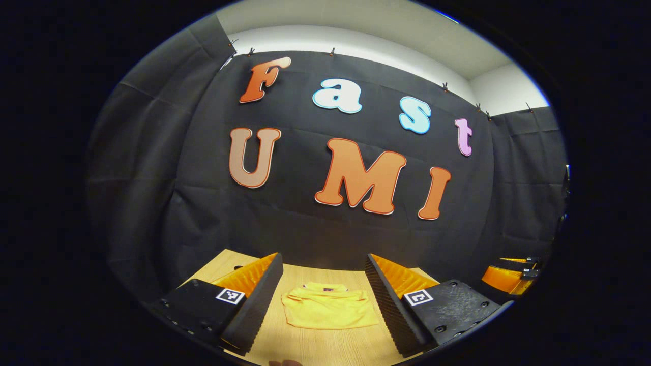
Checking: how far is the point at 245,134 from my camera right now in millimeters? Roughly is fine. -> About 700 mm
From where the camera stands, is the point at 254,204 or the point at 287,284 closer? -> The point at 287,284
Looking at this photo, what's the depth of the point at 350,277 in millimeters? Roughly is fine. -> About 696 mm
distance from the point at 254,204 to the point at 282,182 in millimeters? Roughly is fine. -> About 194 mm
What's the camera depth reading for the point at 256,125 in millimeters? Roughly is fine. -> About 701 mm
